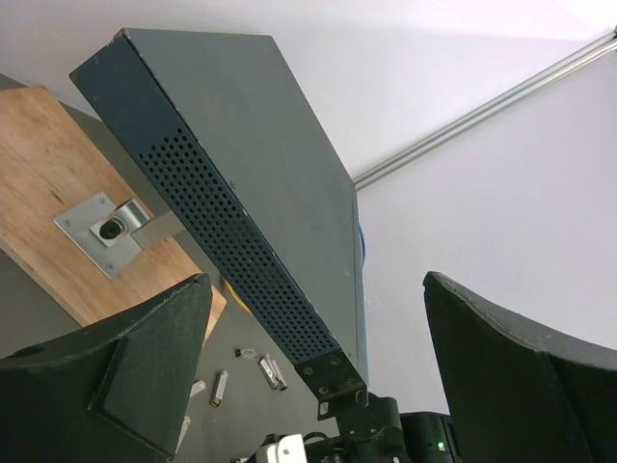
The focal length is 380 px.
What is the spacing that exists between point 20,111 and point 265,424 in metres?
0.591

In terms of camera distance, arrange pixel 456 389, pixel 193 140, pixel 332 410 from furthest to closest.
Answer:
pixel 332 410 > pixel 193 140 > pixel 456 389

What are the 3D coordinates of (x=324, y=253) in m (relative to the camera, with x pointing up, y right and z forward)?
(-0.019, 0.010, 0.343)

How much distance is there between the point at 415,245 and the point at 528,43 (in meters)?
0.544

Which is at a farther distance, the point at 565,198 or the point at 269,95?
the point at 565,198

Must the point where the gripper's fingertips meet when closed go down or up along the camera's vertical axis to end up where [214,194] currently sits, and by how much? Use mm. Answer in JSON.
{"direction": "up", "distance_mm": 42}

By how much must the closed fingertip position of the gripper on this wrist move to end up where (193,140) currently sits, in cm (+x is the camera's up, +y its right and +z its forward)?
(7.2, -7.0, 6.8)

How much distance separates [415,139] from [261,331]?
2.189 feet

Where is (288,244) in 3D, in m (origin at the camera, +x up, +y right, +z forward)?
(-0.009, -0.018, 0.275)

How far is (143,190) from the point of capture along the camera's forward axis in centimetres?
63.4

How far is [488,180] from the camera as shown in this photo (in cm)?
99.2

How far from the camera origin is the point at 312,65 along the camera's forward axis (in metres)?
0.676

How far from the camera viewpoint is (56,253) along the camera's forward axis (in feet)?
1.462

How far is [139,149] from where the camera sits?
222 mm

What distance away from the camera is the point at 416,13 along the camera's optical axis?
0.659 meters

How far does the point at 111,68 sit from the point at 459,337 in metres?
0.214

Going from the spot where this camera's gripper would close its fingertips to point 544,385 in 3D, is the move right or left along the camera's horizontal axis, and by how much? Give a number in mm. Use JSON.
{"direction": "right", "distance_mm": 41}

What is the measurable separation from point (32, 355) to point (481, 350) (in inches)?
3.91

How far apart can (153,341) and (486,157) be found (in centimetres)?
106.6

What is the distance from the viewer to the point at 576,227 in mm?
894

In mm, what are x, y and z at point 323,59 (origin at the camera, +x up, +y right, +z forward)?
(310, 18, 673)

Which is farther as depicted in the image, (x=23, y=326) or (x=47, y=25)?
(x=47, y=25)

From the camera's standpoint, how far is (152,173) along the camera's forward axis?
228mm

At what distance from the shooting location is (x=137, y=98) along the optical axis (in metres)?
0.208

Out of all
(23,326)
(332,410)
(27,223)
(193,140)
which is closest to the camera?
(193,140)

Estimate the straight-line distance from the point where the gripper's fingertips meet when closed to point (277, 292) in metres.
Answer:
0.118

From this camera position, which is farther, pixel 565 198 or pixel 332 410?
pixel 565 198
